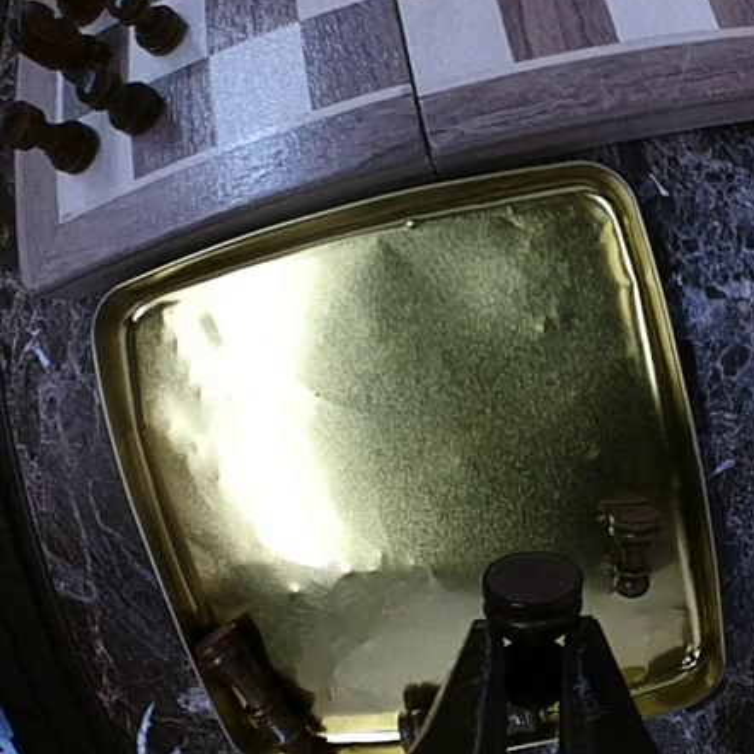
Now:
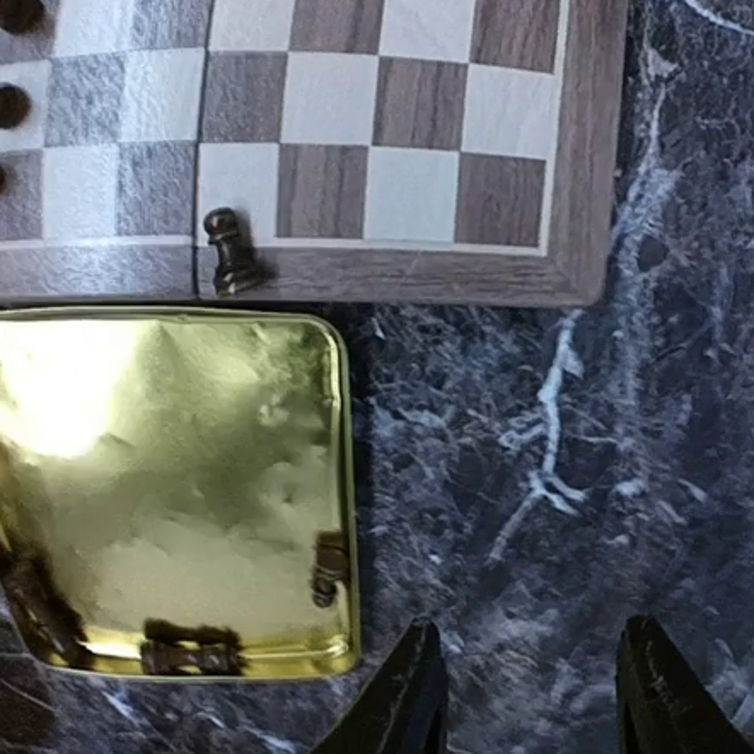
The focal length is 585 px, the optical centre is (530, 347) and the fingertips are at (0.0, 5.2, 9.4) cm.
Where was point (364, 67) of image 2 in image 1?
out of view
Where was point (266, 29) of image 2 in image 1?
out of view
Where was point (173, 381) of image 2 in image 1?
[410, 310]
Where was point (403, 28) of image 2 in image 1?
out of view
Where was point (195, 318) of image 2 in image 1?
[425, 220]
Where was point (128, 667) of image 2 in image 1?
[385, 753]
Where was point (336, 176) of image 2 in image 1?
out of view
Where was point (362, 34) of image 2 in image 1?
out of view
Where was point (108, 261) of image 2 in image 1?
[306, 142]
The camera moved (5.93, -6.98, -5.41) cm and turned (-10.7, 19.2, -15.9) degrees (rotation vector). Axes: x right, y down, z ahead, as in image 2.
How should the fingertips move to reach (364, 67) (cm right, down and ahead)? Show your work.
In image 1: out of view, so can't triangulate
Depth by eye ≈ 17.0 cm
Right of the camera ≈ -5.4 cm
Down from the camera ≈ -9.1 cm
From the fingertips = (right, down, depth) − fingertips = (-5.4, -9.1, 17.0) − (0.0, 5.2, 9.4) = (-5.4, -14.3, 7.6) cm
Between the fingers? no
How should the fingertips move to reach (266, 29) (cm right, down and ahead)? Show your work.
In image 1: out of view, so can't triangulate
Depth by eye ≈ 15.7 cm
Right of the camera ≈ -8.5 cm
Down from the camera ≈ -10.3 cm
From the fingertips = (right, down, depth) − fingertips = (-8.5, -10.3, 15.7) − (0.0, 5.2, 9.4) = (-8.5, -15.5, 6.3) cm
Between the fingers? no
